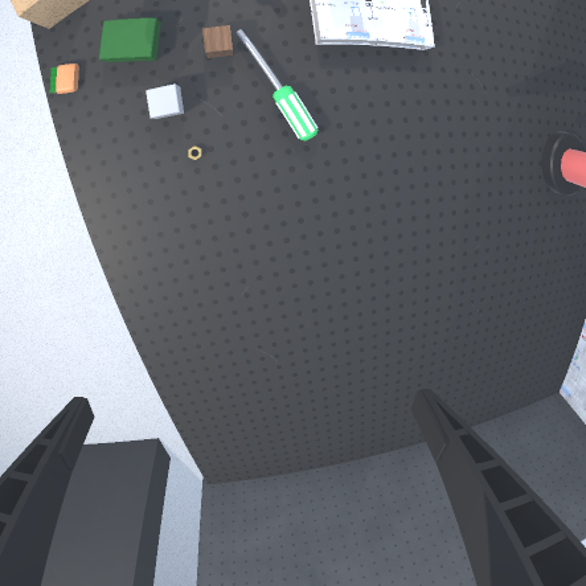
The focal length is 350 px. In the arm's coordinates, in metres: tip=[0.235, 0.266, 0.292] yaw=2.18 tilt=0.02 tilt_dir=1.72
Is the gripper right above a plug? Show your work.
Plug: at (64, 78)
Where the gripper would land: (243, 196)
Gap right in the image ~ -0.180 m
Gap up in the image ~ 0.148 m
Image right, in the arm's axes = (cos(yaw), sin(yaw)) = (cos(2.18), sin(2.18)) = (-0.572, 0.820)
Image up, in the arm's axes = (-sin(yaw), cos(yaw)) = (-0.820, -0.572)
Move = gap right * image right + gap up * image up = -0.180 * (-0.572, 0.820) + 0.148 * (-0.820, -0.572) = (-0.018, -0.232) m
Target = tip + move = (0.235, 0.266) + (-0.018, -0.232) = (0.217, 0.034) m
Distance to move = sqrt((-0.018)**2 + (-0.232)**2) = 0.233 m
Lined up (within 0.02 m)? 0.233 >= 0.02, so no
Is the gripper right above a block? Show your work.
Block: at (217, 41)
Where the gripper would land: (243, 196)
Gap right in the image ~ -0.020 m
Gap up in the image ~ 0.159 m
Image right, in the arm's axes = (cos(yaw), sin(yaw)) = (cos(2.18), sin(2.18)) = (-0.572, 0.820)
Image up, in the arm's axes = (-sin(yaw), cos(yaw)) = (-0.820, -0.572)
Move = gap right * image right + gap up * image up = -0.020 * (-0.572, 0.820) + 0.159 * (-0.820, -0.572) = (-0.119, -0.107) m
Target = tip + move = (0.235, 0.266) + (-0.119, -0.107) = (0.116, 0.159) m
Distance to move = sqrt((-0.119)**2 + (-0.107)**2) = 0.160 m
Lined up (within 0.02 m)? 0.160 >= 0.02, so no
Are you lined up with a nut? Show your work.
Nut: at (192, 156)
Where the gripper would land: (243, 196)
Gap right in the image ~ -0.049 m
Gap up in the image ~ 0.045 m
Image right, in the arm's axes = (cos(yaw), sin(yaw)) = (cos(2.18), sin(2.18)) = (-0.572, 0.820)
Image up, in the arm's axes = (-sin(yaw), cos(yaw)) = (-0.820, -0.572)
Move = gap right * image right + gap up * image up = -0.049 * (-0.572, 0.820) + 0.045 * (-0.820, -0.572) = (-0.009, -0.066) m
Target = tip + move = (0.235, 0.266) + (-0.009, -0.066) = (0.226, 0.200) m
Distance to move = sqrt((-0.009)**2 + (-0.066)**2) = 0.067 m
Lined up (within 0.02 m)? 0.067 >= 0.02, so no
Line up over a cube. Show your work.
Cube: at (164, 101)
Where the gripper would land: (243, 196)
Gap right in the image ~ -0.070 m
Gap up in the image ~ 0.102 m
Image right, in the arm's axes = (cos(yaw), sin(yaw)) = (cos(2.18), sin(2.18)) = (-0.572, 0.820)
Image up, in the arm's axes = (-sin(yaw), cos(yaw)) = (-0.820, -0.572)
Move = gap right * image right + gap up * image up = -0.070 * (-0.572, 0.820) + 0.102 * (-0.820, -0.572) = (-0.044, -0.116) m
Target = tip + move = (0.235, 0.266) + (-0.044, -0.116) = (0.191, 0.150) m
Distance to move = sqrt((-0.044)**2 + (-0.116)**2) = 0.124 m
Lined up before moving (within 0.02 m)? 0.124 >= 0.02, so no
